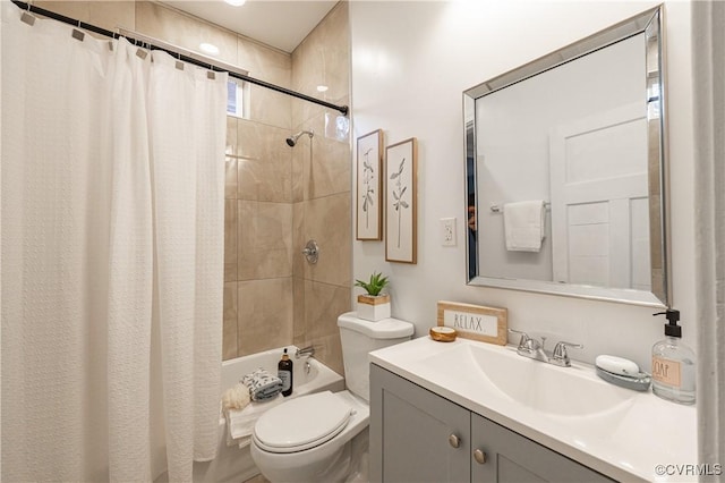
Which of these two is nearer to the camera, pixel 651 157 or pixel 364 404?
pixel 651 157

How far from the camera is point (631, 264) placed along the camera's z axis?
83 centimetres

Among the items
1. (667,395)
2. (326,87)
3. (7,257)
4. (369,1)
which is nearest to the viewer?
(667,395)

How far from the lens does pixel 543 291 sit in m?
0.99

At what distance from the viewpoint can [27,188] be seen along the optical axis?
1.08 meters

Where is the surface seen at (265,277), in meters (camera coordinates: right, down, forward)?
(-0.69, 0.25, 2.22)

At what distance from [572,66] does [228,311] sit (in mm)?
2116

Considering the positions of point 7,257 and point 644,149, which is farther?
point 7,257

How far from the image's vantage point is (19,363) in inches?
40.6

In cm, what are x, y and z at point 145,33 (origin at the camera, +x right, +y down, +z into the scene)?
(-128, -122, 183)

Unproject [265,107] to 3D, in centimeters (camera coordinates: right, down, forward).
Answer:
(-69, -96, 222)

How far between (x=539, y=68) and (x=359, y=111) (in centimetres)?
96

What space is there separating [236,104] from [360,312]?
1739 millimetres

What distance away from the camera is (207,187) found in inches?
55.5

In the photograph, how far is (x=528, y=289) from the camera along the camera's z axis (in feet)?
3.35

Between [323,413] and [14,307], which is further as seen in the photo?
[323,413]

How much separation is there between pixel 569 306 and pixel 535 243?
0.71 feet

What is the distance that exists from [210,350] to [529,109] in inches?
61.8

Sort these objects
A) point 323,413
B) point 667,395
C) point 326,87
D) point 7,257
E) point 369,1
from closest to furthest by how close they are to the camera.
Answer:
point 667,395
point 7,257
point 323,413
point 369,1
point 326,87

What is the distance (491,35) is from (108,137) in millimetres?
1494

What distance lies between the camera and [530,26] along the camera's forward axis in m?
1.02

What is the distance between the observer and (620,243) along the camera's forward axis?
0.85 m

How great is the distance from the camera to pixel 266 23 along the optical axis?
81.0 inches
